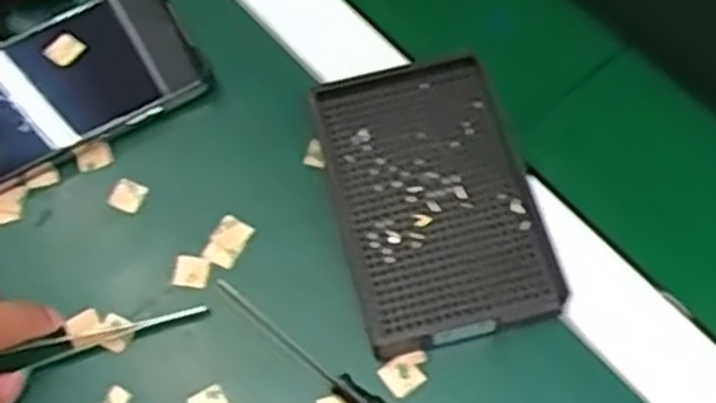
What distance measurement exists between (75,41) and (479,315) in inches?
9.91

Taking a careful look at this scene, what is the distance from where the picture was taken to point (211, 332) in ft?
1.410

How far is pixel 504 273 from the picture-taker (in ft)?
1.385

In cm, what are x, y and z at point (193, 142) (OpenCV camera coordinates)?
(-8.6, -3.1, 48.1)

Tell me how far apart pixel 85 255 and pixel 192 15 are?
0.145 m

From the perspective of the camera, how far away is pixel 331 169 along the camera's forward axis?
45.9 centimetres

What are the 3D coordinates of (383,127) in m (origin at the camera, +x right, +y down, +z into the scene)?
(0.012, -0.036, 0.454)

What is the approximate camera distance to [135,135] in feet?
1.552

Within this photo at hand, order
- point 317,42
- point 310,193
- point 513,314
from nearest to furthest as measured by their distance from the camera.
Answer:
point 513,314, point 310,193, point 317,42

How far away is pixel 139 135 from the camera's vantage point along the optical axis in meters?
0.474

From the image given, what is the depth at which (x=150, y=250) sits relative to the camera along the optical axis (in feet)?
1.539

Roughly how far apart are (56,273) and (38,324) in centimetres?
5.5

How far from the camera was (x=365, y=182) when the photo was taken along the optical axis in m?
0.449

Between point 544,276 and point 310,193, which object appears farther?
point 310,193

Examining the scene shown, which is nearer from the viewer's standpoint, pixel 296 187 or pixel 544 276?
pixel 544 276

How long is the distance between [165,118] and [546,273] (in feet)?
0.683

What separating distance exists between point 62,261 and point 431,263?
0.611 feet

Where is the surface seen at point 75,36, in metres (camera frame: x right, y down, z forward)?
(-0.149, -0.087, 0.480)

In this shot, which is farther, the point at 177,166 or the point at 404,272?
the point at 177,166

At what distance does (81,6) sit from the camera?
1.630ft

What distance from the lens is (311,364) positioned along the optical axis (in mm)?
418

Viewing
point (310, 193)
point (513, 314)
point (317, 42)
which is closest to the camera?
point (513, 314)

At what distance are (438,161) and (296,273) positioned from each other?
0.088 meters
